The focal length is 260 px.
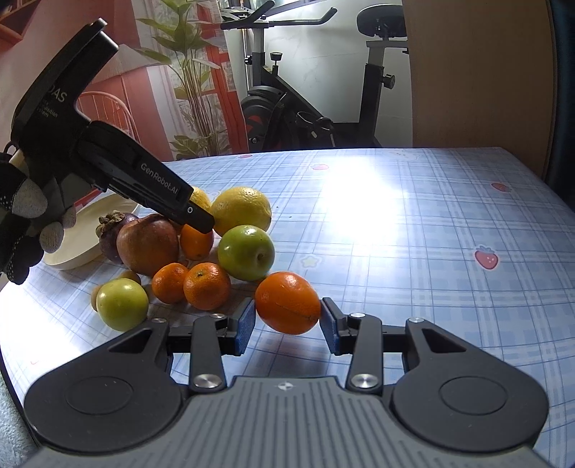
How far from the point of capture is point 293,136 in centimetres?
115.1

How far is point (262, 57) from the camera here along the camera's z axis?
1015 mm

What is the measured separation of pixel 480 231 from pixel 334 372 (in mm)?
195

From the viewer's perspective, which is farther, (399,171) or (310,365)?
(399,171)

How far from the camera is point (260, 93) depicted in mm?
1108

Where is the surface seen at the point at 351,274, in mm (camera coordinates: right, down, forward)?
(53, 30, 207)

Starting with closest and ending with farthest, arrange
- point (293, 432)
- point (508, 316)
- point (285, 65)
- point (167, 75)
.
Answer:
point (293, 432) < point (508, 316) < point (167, 75) < point (285, 65)

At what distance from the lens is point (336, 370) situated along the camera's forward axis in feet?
0.474

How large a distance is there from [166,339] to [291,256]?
0.548ft

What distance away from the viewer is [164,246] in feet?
0.742

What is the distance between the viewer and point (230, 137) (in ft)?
3.760

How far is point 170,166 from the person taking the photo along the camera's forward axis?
559 mm

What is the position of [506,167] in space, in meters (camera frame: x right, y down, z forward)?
(0.353, -0.111, 0.305)

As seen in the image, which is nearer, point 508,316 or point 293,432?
point 293,432

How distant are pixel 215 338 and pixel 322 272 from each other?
147mm

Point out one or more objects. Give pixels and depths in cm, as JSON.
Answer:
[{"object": "desk", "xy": [431, 234], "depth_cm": 22.3}]

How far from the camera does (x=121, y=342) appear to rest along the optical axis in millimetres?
69

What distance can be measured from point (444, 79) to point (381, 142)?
790 millimetres
